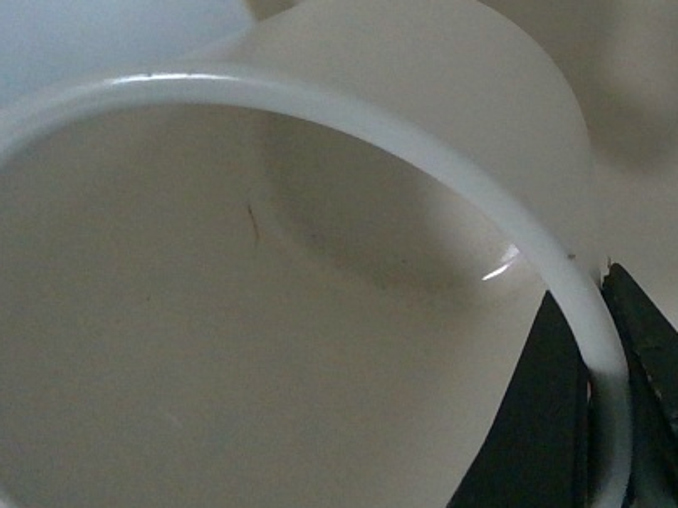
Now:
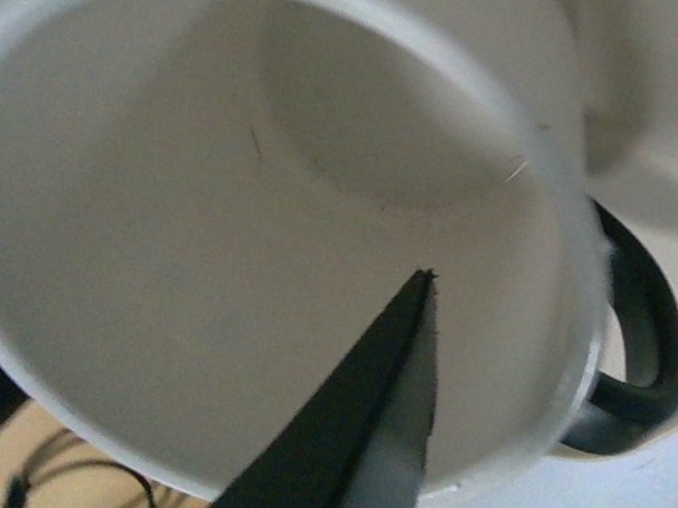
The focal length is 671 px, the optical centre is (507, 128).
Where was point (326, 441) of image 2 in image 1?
on the gripper
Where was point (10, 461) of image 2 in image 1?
out of view
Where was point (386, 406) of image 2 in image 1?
on the gripper
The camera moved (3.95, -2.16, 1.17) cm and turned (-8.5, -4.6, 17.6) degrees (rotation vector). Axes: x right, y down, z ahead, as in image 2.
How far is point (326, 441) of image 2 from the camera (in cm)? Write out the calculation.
Match in image 1: it moves with the camera, so can't triangulate
Depth ≈ 6.6 cm
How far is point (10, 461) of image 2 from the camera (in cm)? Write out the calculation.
Match in image 1: out of view, so can't triangulate
Depth ≈ 23.4 cm
